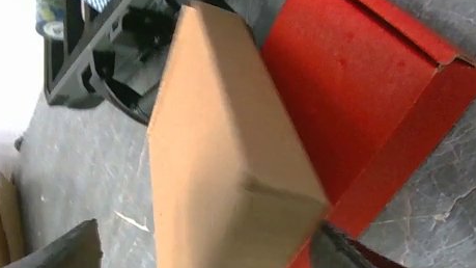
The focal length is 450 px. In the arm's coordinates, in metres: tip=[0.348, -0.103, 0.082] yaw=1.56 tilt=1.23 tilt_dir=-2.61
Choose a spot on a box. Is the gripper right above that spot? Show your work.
Box: pixel (240, 204)
Going straight down, the gripper lands at: (204, 229)
Gap right in the picture ≈ 0.030 m
Gap up in the picture ≈ 0.008 m
Picture right, in the arm's axes = (cos(yaw), sin(yaw)) = (cos(1.56), sin(1.56)) = (0.011, 1.000)
Picture up, in the arm's axes = (-sin(yaw), cos(yaw)) = (-1.000, 0.011)
Move = gap right × picture right + gap up × picture up = 0.030 × (0.011, 1.000) + 0.008 × (-1.000, 0.011) = (-0.008, 0.030) m
New position = tip + move = (0.348, -0.103) + (-0.008, 0.030) = (0.340, -0.073) m
Length of the move = √((-0.008)² + 0.030²) = 0.031 m
Lined up (within 0.02 m)? 0.031 ≥ 0.02, so no
